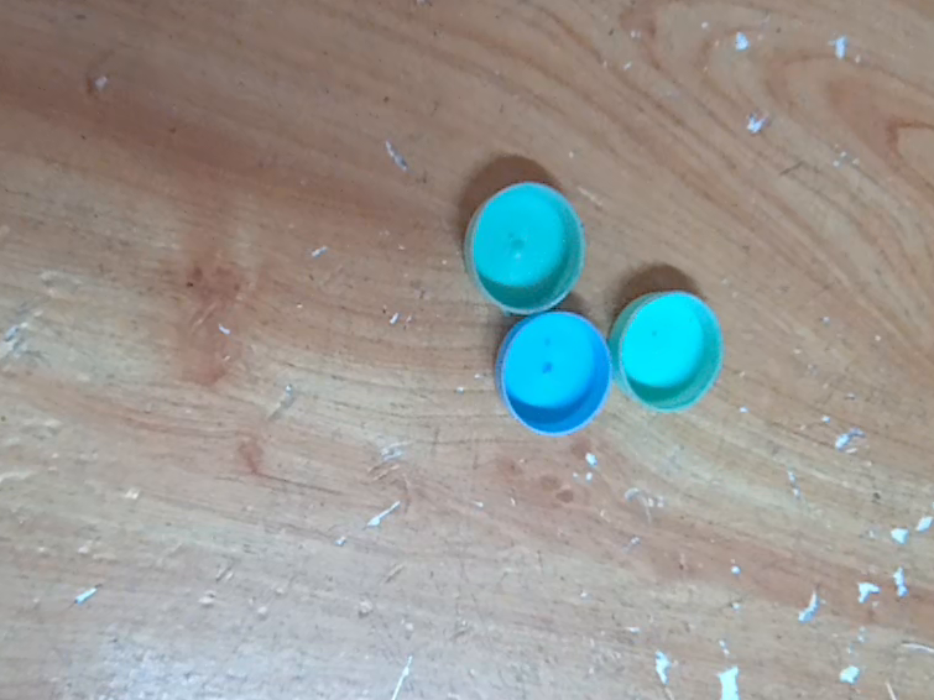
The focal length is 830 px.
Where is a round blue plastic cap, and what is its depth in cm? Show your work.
Pixel: (551, 360)
Opposite edges: (554, 312), (554, 434)
Apparent span = 434 − 312 = 122 px
Real span ≈ 2.7 cm
Depth = focal length × real span / apparent span = 830 × 2.7 / 122 = 18.4 cm
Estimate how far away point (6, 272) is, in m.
0.17
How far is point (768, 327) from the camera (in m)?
0.21
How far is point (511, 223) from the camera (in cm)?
18.7
